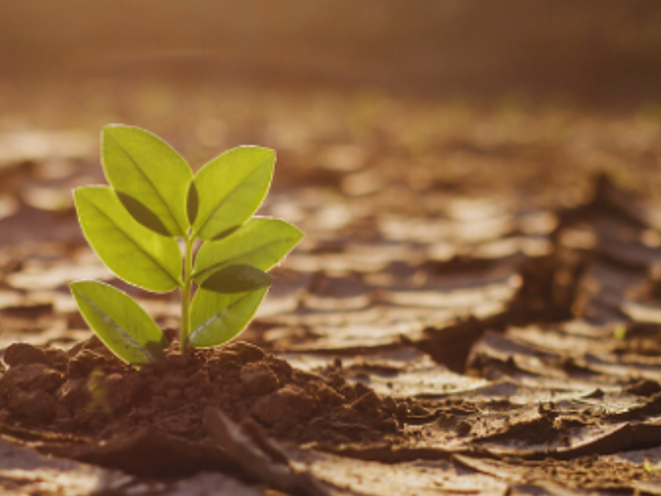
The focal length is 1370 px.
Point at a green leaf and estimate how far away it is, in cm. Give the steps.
Pixel: (148, 175)
Edges: (110, 124), (185, 234)
Apparent span = sqrt((185 - 110)**2 + (234 - 124)**2) = 133 px
Real span ~ 4.8 cm
Distance = focal length * real span / apparent span = 1370 * 4.8 / 133 = 49.4 cm
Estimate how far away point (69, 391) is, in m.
0.511
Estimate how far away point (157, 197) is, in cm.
49.7
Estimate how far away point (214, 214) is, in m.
0.500
